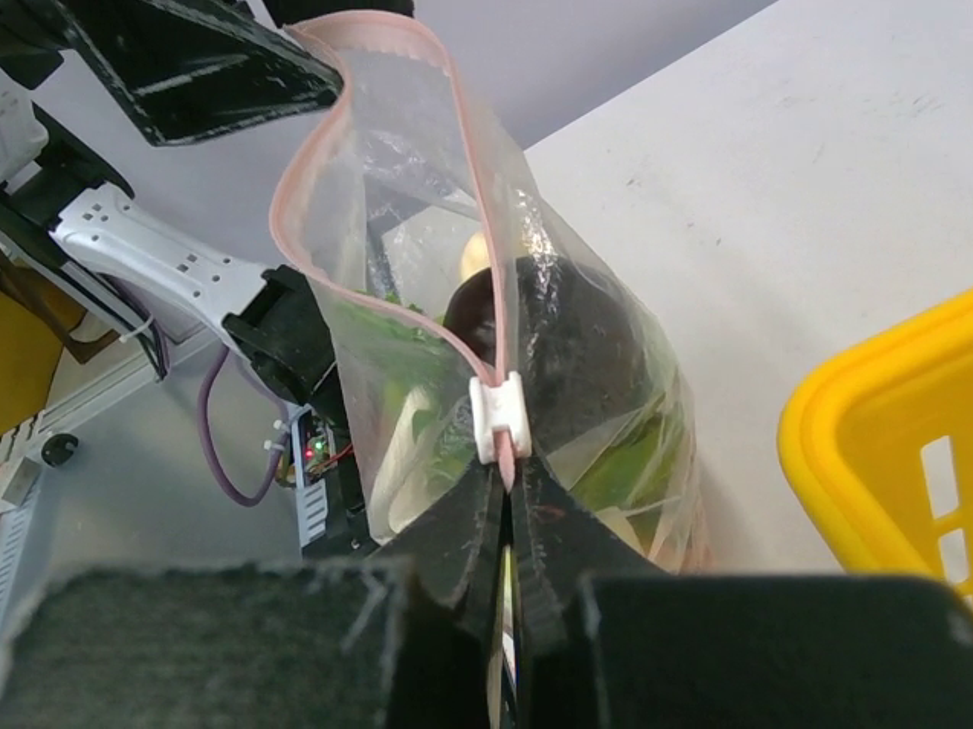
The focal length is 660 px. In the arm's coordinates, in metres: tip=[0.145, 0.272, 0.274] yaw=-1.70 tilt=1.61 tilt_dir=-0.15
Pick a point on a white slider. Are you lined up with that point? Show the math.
White slider: pixel (500, 419)
Going straight down, the gripper lands at: (727, 725)
Offset right in the image ≈ 0.012 m (as if seen from straight overhead; perspective puts the point's pixel left of the landing spot)
Offset up in the image ≈ -0.014 m (as if seen from straight overhead; perspective puts the point's pixel above the landing spot)
Image right, in the arm's axes = (cos(yaw), sin(yaw)) = (cos(-1.70), sin(-1.70)) = (-0.129, -0.992)
Image up, in the arm's axes = (-sin(yaw), cos(yaw)) = (0.992, -0.129)
Move = offset right · image right + offset up · image up = 0.012 · (-0.129, -0.992) + (-0.014) · (0.992, -0.129) = (-0.015, -0.010) m
Goal = tip + move = (0.145, 0.272) + (-0.015, -0.010) = (0.130, 0.262) m
Length of the move = √((-0.015)² + (-0.010)²) = 0.018 m
Lined up (within 0.02 m)? 0.018 < 0.02, so yes
